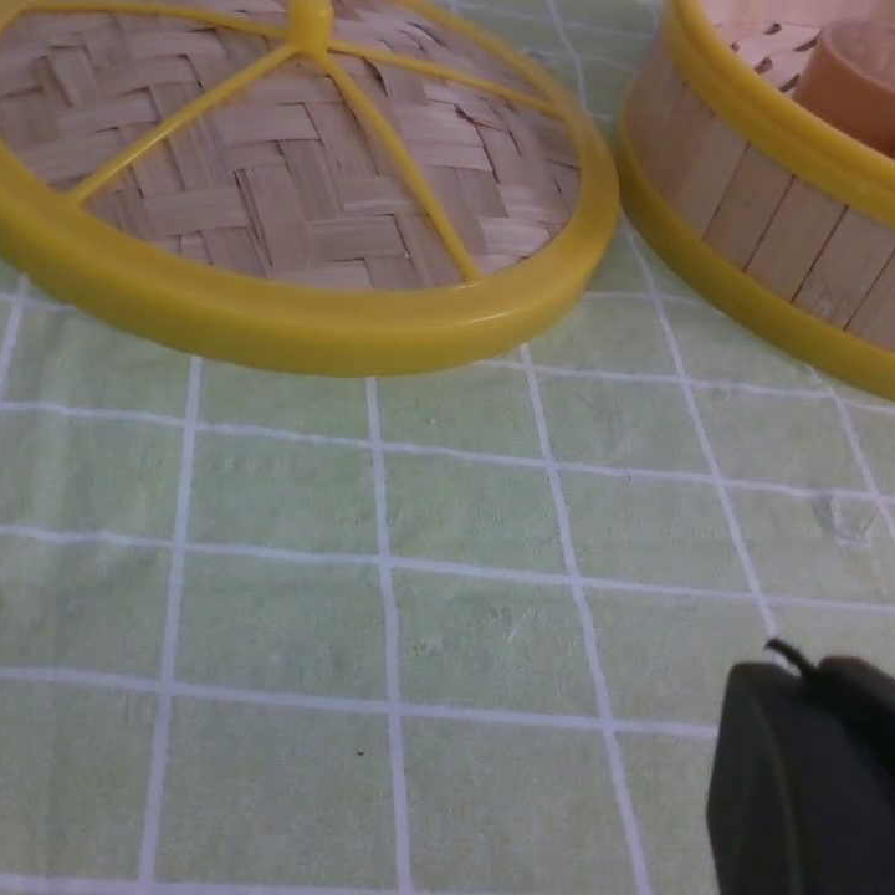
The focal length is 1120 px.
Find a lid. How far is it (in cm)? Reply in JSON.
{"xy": [169, 107], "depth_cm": 32.3}
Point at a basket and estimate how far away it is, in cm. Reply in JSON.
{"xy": [296, 178], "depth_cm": 31.7}
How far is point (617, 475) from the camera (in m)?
0.300
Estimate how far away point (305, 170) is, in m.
0.319
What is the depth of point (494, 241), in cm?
32.9
